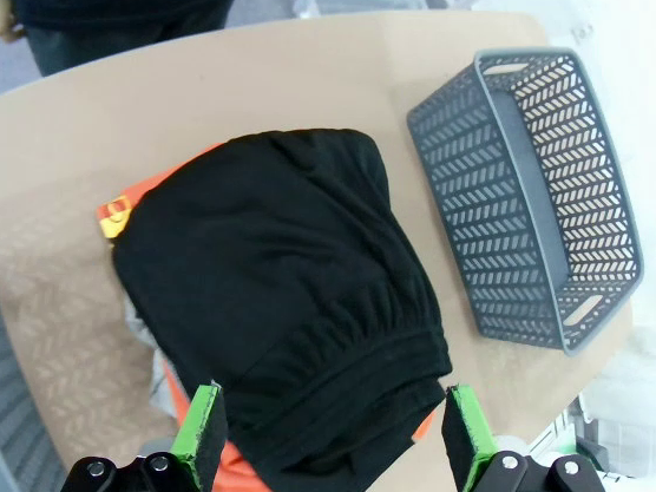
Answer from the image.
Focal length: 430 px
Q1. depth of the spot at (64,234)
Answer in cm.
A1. It's roughly 21.3 centimetres from the lens.

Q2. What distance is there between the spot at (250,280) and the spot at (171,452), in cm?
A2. Just about 13.0 centimetres.

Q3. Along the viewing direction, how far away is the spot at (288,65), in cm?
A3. The spot at (288,65) sits about 24.4 centimetres away.

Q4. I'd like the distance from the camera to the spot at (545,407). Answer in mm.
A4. I'd estimate 384 millimetres.

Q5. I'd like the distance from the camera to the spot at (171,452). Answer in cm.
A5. I'd estimate 9.4 centimetres.

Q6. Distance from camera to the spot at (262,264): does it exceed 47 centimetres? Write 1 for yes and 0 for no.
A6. 0

